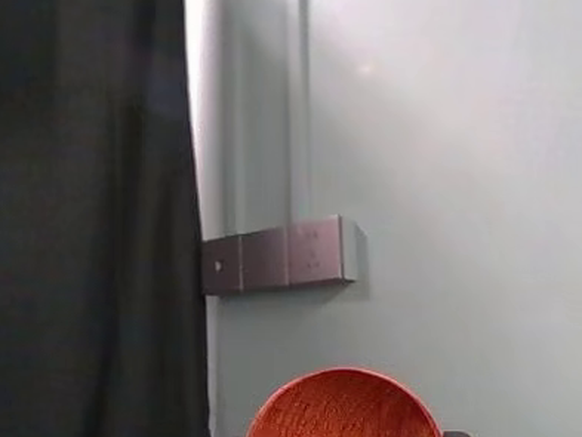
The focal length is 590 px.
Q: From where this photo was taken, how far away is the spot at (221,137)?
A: The depth is 0.942 meters.
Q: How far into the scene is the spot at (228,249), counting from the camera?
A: 0.866 meters.
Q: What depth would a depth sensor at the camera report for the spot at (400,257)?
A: Its depth is about 0.745 meters.
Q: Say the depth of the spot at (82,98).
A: About 0.856 meters from the camera.
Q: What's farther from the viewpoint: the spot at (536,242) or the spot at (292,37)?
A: I think the spot at (292,37).
